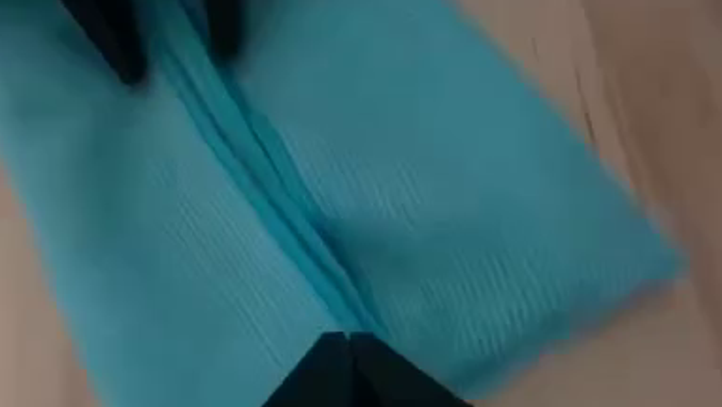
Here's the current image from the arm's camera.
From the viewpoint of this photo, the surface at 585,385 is 13.8 centimeters away.
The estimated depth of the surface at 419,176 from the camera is 16.3 centimeters.
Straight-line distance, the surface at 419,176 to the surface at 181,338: 7.6 centimeters.
